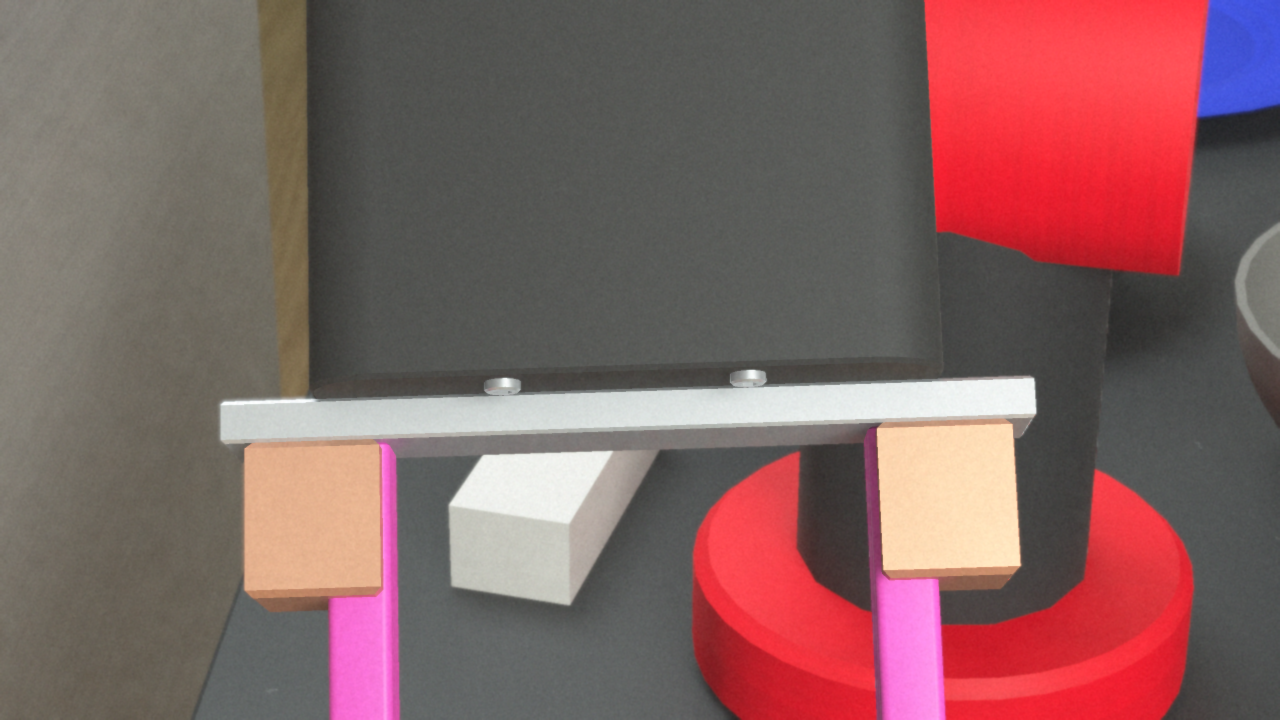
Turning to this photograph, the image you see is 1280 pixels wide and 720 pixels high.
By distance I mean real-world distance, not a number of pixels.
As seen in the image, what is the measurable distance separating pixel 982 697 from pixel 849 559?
5.5 centimetres

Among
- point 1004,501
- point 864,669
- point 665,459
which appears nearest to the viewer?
point 1004,501

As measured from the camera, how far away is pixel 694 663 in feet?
2.746

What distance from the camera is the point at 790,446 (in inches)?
37.36

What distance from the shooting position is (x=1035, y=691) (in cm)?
76.9

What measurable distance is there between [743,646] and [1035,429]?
100mm

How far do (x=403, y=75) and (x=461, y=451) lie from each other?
56mm

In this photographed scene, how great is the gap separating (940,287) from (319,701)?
215mm

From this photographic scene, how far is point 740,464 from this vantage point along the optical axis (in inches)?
36.94

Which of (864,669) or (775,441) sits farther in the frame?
(864,669)

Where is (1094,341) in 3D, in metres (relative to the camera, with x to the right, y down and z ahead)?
(0.120, -0.005, 0.772)

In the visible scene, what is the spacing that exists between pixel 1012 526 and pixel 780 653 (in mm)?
382

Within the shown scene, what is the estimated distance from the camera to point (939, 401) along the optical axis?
411 millimetres

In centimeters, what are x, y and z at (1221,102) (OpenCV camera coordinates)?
(23.3, -10.3, 117.3)

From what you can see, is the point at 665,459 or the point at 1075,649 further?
the point at 665,459

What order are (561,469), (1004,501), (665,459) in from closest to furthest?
(1004,501) → (561,469) → (665,459)

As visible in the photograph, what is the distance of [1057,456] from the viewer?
77.6 centimetres

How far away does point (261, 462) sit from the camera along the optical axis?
1.346 ft

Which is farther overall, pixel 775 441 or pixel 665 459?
pixel 665 459

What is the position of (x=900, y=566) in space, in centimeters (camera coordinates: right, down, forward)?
(3.6, 2.9, 40.6)

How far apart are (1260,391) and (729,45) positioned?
51.7cm

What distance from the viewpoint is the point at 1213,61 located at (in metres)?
1.234

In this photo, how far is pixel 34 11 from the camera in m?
1.113
